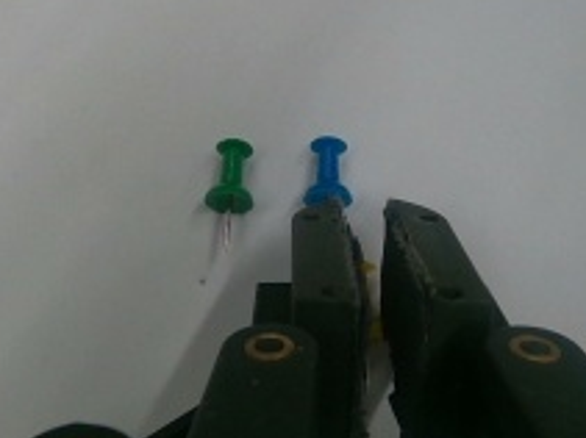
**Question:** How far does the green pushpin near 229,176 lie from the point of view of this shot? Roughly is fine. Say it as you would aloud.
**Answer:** Five inches

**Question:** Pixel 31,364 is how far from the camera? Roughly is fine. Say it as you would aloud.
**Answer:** Four inches

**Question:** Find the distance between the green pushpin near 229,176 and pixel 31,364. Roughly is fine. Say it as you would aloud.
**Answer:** Two inches

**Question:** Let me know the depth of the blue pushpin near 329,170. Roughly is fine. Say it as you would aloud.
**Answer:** Five inches

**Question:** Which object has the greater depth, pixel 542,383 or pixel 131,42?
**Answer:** Pixel 131,42

